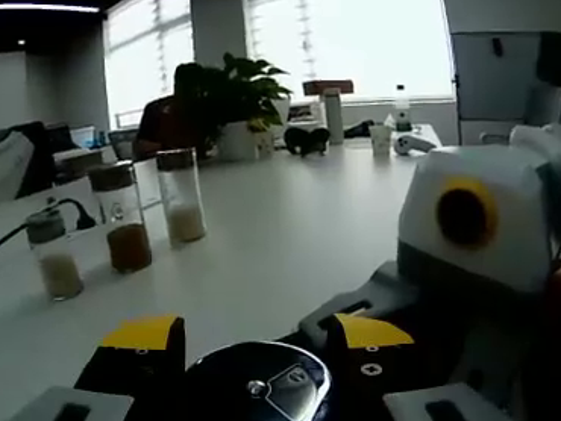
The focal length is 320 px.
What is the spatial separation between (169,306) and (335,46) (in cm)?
255.5

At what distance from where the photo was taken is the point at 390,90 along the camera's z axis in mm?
2270

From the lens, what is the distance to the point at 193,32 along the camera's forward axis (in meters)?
2.797

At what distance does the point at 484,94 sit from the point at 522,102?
0.947 ft

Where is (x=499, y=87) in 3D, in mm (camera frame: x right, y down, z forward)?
(1445, -750, 1604)

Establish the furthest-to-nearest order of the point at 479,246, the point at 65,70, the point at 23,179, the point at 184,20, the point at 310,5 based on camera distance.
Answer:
the point at 65,70 > the point at 184,20 > the point at 310,5 > the point at 23,179 > the point at 479,246

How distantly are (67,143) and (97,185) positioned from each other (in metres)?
3.236

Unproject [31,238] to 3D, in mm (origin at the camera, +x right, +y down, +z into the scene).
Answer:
(-246, 35, 247)

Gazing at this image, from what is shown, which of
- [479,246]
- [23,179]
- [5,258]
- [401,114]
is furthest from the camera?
[401,114]

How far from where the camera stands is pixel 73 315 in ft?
0.810

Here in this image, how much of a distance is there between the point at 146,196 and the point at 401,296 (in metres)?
0.657

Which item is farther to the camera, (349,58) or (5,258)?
(349,58)

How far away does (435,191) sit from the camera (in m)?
0.118

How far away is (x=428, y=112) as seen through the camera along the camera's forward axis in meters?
2.179

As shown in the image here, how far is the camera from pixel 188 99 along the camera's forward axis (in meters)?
0.998

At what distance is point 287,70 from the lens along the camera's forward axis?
257.9 cm

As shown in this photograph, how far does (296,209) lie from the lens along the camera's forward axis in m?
0.518

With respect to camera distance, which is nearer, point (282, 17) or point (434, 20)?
point (434, 20)

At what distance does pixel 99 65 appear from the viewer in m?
3.628

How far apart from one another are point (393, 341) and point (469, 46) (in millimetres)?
2208

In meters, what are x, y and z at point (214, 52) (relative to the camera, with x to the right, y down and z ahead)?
(-0.627, -1.523, 2.769)

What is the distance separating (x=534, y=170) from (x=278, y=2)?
115.06 inches

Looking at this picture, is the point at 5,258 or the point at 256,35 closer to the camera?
the point at 5,258
